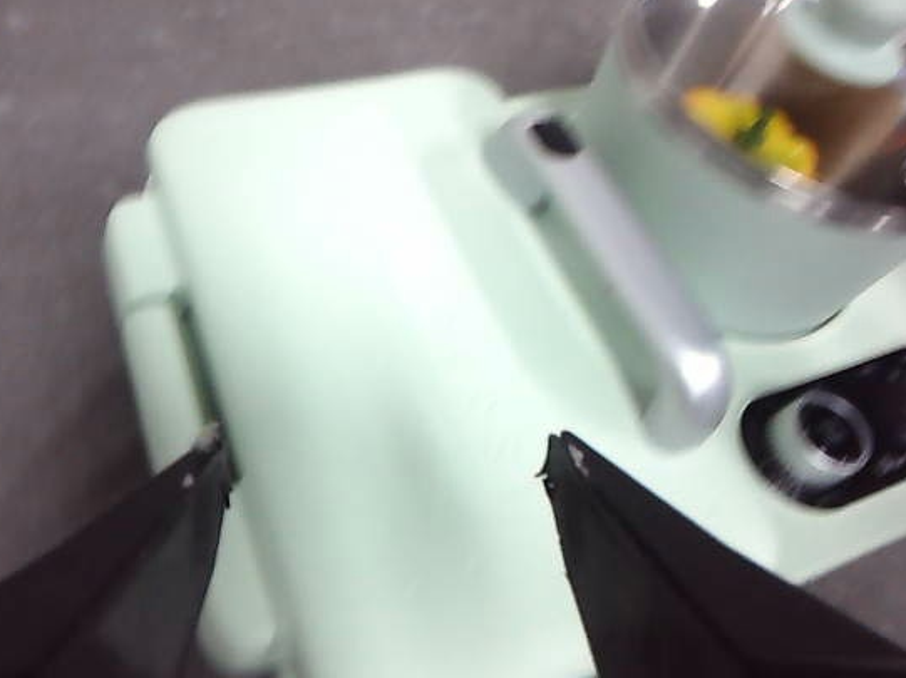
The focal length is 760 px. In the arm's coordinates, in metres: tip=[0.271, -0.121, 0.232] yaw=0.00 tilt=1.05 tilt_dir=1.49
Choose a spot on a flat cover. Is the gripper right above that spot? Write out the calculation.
Flat cover: pixel (377, 310)
Spot straight below the gripper: (338, 647)
Offset right in the image: about 0.010 m
Offset up in the image: about 0.111 m
Image right, in the arm's axes = (cos(yaw), sin(yaw)) = (cos(0.00), sin(0.00)) = (1.000, 0.000)
Image up, in the arm's axes = (-sin(yaw), cos(yaw)) = (0.000, 1.000)
Move = offset right * image right + offset up * image up = 0.010 * (1.000, 0.000) + 0.111 * (0.000, 1.000) = (0.010, 0.111) m
New position = tip + move = (0.271, -0.121) + (0.010, 0.111) = (0.281, -0.010) m
Distance to move = sqrt(0.010^2 + 0.111^2) = 0.111 m
Lined up (within 0.02 m)? 0.111 >= 0.02, so no
